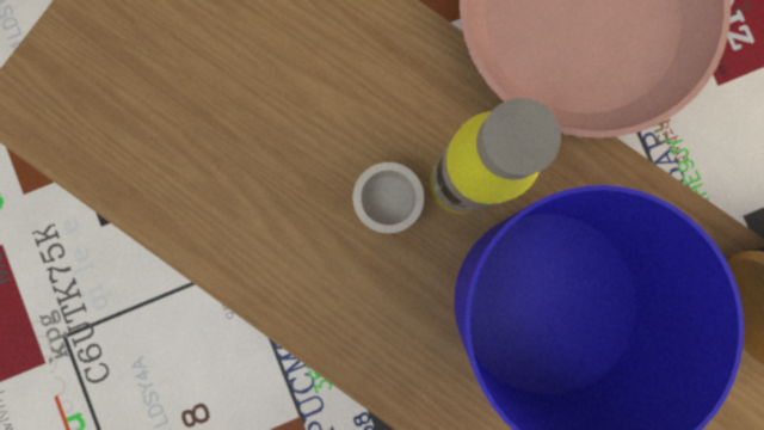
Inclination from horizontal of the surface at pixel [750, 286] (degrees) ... 90
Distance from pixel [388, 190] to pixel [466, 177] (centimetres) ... 10.6
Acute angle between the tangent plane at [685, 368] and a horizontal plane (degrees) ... 85
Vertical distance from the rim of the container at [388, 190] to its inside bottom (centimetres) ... 2.1
